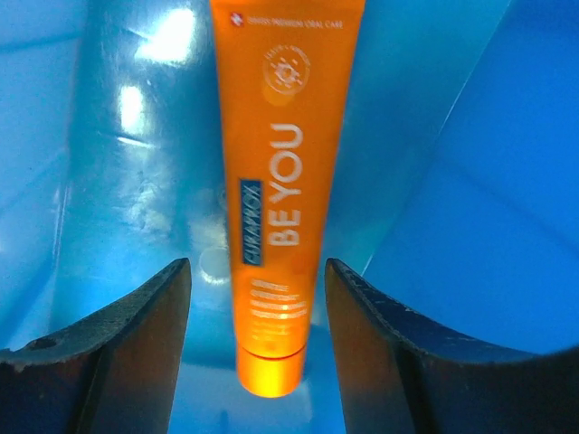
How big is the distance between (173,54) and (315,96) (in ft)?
0.173

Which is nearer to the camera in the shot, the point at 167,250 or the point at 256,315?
the point at 256,315

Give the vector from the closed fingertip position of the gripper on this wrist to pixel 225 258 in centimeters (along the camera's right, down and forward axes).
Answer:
(-1.4, -0.2, 1.2)

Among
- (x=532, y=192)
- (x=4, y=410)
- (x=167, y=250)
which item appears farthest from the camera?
(x=167, y=250)

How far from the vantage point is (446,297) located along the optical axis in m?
0.131

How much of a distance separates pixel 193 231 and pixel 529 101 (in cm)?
11.9

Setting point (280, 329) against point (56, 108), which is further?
point (280, 329)

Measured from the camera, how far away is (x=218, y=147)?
138mm

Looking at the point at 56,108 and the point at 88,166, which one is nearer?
the point at 56,108

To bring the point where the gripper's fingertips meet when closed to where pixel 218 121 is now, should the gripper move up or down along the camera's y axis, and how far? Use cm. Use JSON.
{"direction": "up", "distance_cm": 5.2}

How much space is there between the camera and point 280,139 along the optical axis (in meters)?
0.100

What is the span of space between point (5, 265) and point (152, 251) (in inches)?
2.17

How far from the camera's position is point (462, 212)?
13.2 centimetres

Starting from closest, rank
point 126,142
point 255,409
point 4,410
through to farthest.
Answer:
1. point 4,410
2. point 126,142
3. point 255,409

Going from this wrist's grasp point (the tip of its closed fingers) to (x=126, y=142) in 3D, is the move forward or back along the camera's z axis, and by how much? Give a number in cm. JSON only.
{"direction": "back", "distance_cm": 1.8}

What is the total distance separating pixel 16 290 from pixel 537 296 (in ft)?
0.492

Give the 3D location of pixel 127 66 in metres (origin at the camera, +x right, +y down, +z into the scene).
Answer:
(-0.051, -0.047, 0.120)

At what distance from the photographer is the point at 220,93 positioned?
0.348ft

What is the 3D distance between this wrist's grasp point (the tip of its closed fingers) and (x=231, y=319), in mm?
42

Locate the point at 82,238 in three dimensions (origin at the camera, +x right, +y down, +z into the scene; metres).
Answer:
(-0.080, 0.008, 0.145)

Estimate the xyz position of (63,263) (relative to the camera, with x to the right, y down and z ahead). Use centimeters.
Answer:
(-9.0, 1.9, 14.9)

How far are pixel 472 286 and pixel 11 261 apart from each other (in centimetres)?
13.7

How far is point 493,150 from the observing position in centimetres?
12.5

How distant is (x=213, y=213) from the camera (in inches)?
5.90

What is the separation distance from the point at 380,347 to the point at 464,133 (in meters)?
0.089

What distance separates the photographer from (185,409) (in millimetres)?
172

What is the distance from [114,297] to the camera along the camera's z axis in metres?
0.161
